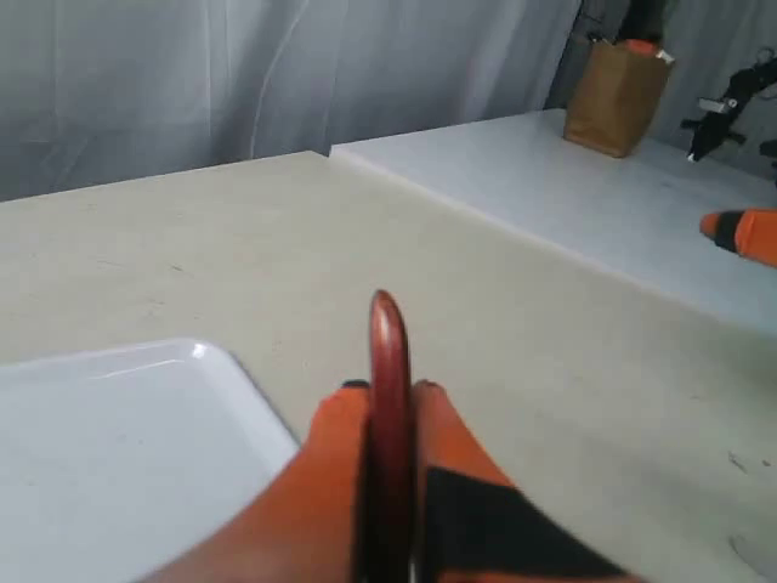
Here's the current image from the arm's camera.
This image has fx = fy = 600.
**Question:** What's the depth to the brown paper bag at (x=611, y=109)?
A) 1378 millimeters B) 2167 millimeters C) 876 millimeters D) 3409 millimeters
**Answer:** A

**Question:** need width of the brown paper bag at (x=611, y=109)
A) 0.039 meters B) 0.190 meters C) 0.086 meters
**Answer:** B

